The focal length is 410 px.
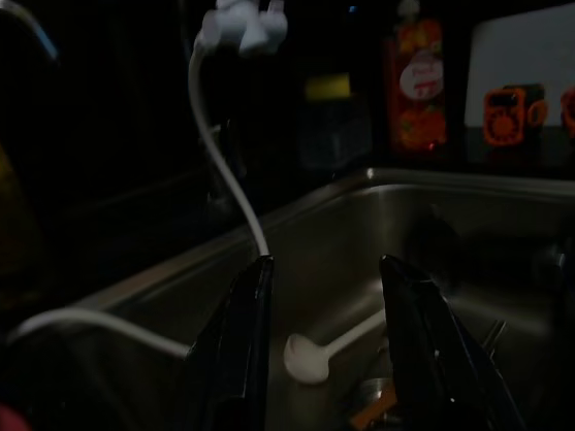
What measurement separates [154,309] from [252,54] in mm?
291

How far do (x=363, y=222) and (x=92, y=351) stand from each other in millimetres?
442

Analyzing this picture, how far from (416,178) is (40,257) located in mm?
525

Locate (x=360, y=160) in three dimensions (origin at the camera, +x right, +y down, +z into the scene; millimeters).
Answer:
(132, -99, 738)

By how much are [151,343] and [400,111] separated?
51.7cm

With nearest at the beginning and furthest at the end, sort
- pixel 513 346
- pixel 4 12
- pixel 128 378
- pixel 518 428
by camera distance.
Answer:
pixel 518 428 → pixel 4 12 → pixel 128 378 → pixel 513 346

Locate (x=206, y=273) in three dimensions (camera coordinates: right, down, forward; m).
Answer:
(-0.098, 0.071, 0.502)

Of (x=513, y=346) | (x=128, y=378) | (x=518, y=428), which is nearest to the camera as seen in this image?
(x=518, y=428)

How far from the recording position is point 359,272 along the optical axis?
0.693m

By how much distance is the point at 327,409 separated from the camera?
526 mm

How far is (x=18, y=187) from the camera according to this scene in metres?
0.419

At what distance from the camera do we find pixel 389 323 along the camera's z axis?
9.6 cm

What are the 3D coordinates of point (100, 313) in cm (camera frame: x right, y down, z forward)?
(-18.1, 9.6, 40.0)

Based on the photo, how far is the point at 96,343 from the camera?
0.390 metres

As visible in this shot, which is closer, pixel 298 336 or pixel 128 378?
pixel 128 378

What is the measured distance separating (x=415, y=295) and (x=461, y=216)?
0.568m

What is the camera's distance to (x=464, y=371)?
67 millimetres

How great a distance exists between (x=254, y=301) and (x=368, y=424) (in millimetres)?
466

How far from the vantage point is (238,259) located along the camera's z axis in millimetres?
534

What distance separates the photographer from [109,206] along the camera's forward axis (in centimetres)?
51.5

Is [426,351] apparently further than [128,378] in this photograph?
No

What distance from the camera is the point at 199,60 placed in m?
0.411
